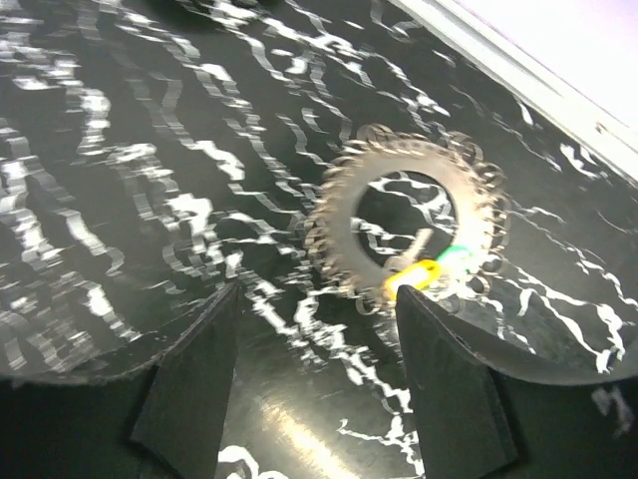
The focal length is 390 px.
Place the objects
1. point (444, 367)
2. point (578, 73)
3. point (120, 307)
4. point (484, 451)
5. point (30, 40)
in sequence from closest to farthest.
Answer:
point (484, 451) < point (444, 367) < point (578, 73) < point (120, 307) < point (30, 40)

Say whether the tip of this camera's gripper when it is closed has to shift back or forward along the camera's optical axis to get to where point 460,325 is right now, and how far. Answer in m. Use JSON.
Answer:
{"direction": "back", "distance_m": 0.046}

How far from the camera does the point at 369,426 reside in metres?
0.322

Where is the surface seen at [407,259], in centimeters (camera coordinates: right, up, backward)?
(7.1, -1.4, -32.8)

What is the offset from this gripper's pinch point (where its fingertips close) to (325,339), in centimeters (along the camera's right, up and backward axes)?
(0.4, -6.2, -18.3)

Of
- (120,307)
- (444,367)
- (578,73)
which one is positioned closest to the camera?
(444,367)

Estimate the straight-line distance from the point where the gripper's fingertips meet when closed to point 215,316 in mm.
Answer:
47

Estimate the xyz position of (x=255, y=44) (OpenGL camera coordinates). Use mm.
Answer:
(-63, 186, -362)

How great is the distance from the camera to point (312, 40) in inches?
13.98

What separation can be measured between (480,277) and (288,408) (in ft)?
0.640

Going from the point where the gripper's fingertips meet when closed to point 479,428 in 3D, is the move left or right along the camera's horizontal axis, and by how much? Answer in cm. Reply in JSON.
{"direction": "right", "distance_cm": 3.2}

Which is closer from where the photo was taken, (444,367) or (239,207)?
(444,367)

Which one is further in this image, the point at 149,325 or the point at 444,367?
the point at 149,325

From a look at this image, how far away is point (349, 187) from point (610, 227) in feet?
0.699

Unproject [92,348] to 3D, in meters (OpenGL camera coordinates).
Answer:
(-0.214, -0.097, -0.359)

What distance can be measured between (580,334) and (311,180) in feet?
0.830

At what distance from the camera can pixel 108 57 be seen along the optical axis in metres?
0.381

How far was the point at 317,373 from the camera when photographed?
1.085 feet

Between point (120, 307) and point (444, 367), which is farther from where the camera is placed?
point (120, 307)

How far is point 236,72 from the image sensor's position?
36.2 centimetres

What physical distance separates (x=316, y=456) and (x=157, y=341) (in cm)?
28.4

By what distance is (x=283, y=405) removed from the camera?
332mm

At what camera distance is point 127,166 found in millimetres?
369

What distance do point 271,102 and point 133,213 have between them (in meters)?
0.165

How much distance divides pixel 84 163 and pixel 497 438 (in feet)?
1.376

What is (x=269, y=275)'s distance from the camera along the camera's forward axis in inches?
13.49

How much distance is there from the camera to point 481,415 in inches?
2.93
